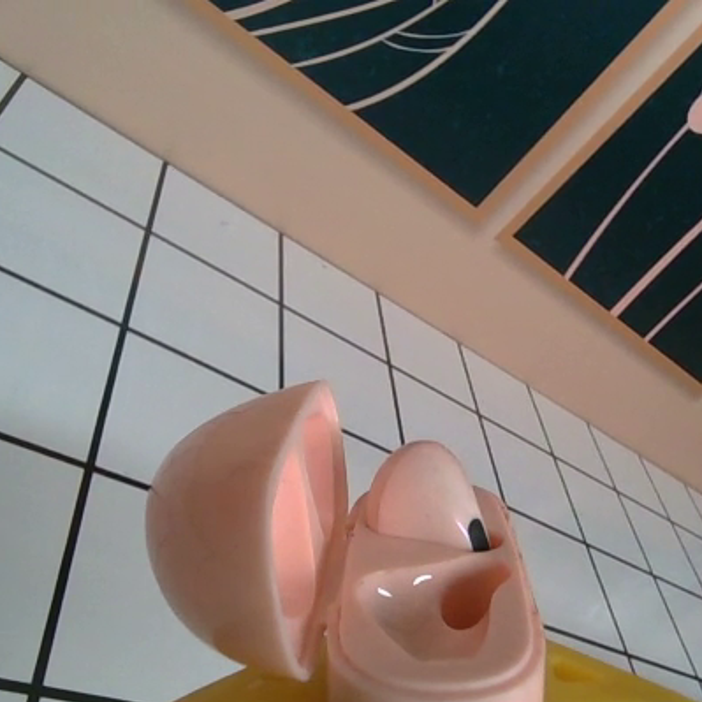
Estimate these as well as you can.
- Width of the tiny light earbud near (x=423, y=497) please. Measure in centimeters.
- 1.2 centimeters.
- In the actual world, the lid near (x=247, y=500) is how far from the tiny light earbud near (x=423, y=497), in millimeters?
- 24 millimeters.
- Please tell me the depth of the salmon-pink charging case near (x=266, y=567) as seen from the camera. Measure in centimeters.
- 6.2 centimeters.
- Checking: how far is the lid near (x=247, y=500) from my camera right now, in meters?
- 0.063 meters.
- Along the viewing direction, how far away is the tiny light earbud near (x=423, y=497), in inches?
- 3.2 inches.
